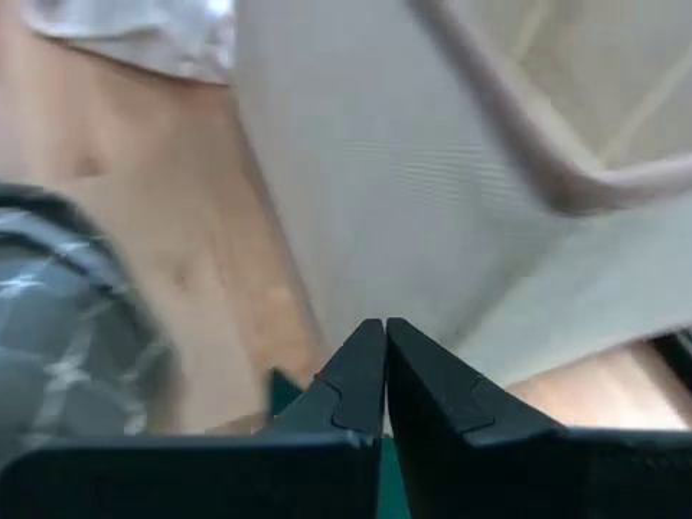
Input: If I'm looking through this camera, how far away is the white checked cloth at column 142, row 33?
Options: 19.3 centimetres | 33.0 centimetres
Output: 33.0 centimetres
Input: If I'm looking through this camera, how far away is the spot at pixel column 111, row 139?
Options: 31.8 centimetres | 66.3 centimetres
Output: 31.8 centimetres
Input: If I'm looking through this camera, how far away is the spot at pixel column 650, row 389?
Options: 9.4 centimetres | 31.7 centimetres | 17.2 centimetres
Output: 31.7 centimetres
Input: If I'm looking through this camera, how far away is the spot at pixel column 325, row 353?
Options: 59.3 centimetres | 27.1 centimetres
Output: 27.1 centimetres
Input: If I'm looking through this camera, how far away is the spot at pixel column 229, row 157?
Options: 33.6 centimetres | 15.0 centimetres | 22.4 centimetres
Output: 33.6 centimetres
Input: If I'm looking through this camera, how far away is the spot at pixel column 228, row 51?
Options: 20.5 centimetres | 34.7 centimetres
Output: 34.7 centimetres
